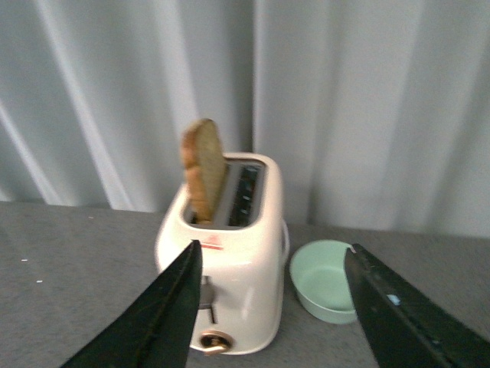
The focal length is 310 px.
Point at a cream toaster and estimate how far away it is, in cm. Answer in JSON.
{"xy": [246, 241], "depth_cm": 30.0}
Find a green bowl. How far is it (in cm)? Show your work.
Position in the image: (317, 270)
Edges: (318, 241), (325, 320)
Size in the image = sqrt((325 - 318)^2 + (320 - 241)^2) = 79 px
Actual size: about 11.5 cm
Depth = focal length * actual size / size in the image = 310 * 11.5 / 79 = 45.1 cm
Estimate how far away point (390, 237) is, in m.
0.544
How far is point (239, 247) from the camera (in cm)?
29.5
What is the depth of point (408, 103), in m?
0.416
